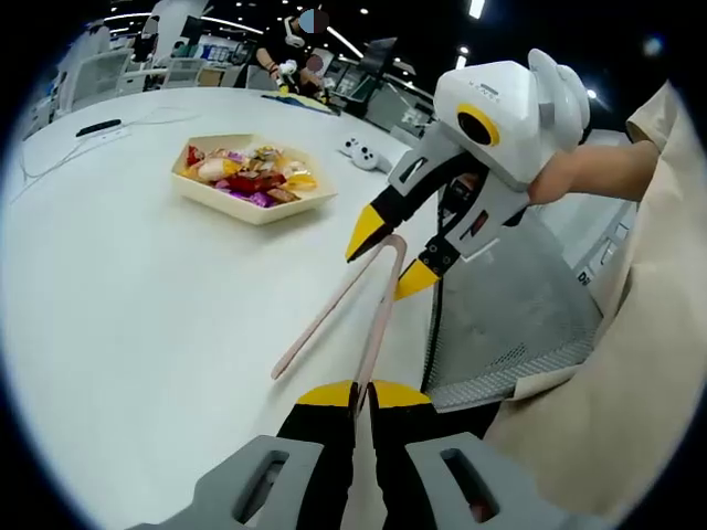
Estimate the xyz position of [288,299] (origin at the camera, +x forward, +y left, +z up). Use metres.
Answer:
(0.173, 0.054, -0.022)

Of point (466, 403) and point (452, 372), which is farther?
point (452, 372)

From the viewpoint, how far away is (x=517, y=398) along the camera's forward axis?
112 mm

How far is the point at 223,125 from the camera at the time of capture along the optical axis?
0.366 m

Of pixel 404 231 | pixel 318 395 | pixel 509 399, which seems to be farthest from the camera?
pixel 404 231

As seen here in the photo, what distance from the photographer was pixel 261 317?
0.495 feet

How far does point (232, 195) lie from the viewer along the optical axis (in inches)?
6.84

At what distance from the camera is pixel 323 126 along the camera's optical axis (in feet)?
2.321

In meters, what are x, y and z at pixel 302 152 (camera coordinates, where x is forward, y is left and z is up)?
(0.321, 0.088, 0.181)

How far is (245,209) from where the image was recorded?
0.601 feet

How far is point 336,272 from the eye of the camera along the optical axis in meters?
0.221

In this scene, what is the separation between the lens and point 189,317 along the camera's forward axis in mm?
121

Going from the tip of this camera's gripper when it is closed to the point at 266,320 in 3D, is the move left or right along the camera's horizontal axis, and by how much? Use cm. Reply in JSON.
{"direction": "left", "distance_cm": 6.1}

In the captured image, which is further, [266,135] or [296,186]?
[266,135]

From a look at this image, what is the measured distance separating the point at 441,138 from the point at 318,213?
17.7 centimetres

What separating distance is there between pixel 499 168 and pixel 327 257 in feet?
0.561

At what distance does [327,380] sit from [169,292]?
0.126 m

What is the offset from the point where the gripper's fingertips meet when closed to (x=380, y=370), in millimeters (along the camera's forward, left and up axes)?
(41, -19, -25)

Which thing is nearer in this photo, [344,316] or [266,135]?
[344,316]

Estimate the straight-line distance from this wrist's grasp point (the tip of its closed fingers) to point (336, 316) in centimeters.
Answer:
6.3

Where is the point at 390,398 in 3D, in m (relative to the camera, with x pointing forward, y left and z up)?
(0.086, -0.013, -0.053)

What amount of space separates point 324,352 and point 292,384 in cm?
3.5

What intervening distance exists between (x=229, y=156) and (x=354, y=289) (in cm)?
22.0

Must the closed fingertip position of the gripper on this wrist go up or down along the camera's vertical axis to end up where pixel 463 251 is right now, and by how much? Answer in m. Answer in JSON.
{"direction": "up", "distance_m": 0.063}

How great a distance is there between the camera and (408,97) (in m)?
4.137

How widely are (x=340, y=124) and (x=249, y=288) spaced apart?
100.9cm

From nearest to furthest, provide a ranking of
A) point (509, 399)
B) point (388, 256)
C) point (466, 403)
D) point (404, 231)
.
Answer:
1. point (509, 399)
2. point (466, 403)
3. point (388, 256)
4. point (404, 231)
